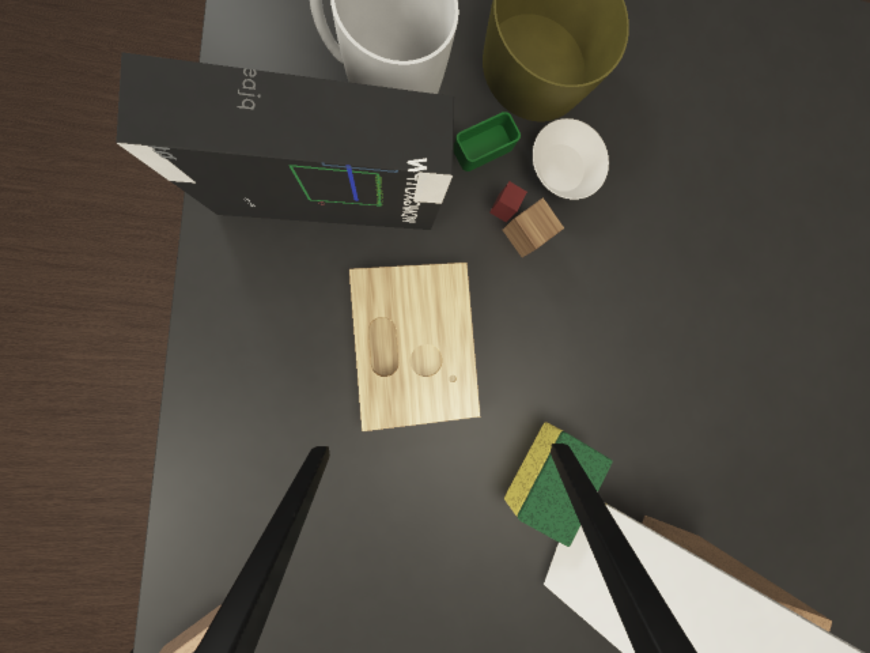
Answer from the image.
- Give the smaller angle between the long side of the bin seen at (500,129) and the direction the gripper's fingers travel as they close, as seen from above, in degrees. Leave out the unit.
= 28
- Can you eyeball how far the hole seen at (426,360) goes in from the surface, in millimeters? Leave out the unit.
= 6
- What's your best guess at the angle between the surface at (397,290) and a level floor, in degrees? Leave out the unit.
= 0
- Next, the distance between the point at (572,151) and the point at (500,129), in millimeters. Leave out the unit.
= 84
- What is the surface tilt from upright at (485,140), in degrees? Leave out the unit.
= 89
